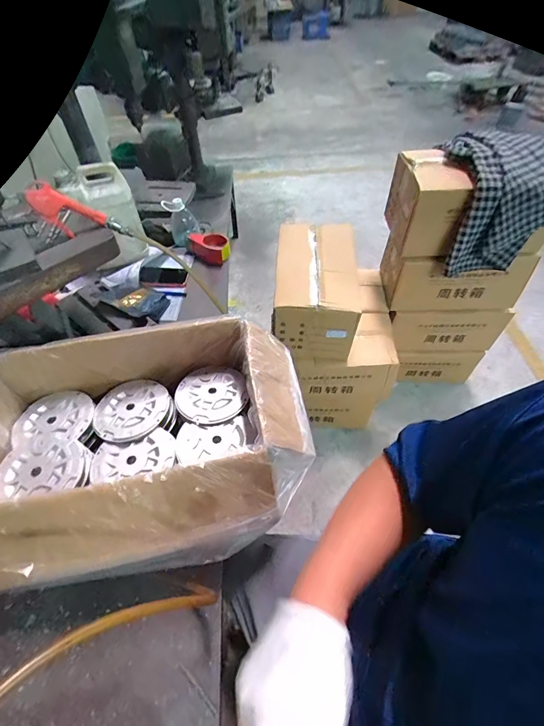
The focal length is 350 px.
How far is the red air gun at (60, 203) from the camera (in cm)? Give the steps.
Opposite edges: (30, 187), (105, 226)
True span ≈ 15.1 cm
Span in the image = √((105 - 30)² + (226 - 187)²) = 85 px
Distance = focal length × true span / span in the image = 350 × 15.1 / 85 = 62.2 cm
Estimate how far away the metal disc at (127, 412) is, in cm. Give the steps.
Opposite edges: (94, 412), (171, 412)
True span ≈ 14.5 cm
Span in the image = 171 - 94 = 77 px
Distance = focal length × true span / span in the image = 350 × 14.5 / 77 = 65.9 cm
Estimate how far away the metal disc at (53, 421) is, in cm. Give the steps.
Opposite edges: (12, 426), (93, 416)
True span ≈ 14.8 cm
Span in the image = √((93 - 12)² + (426 - 416)²) = 82 px
Distance = focal length × true span / span in the image = 350 × 14.8 / 82 = 63.2 cm
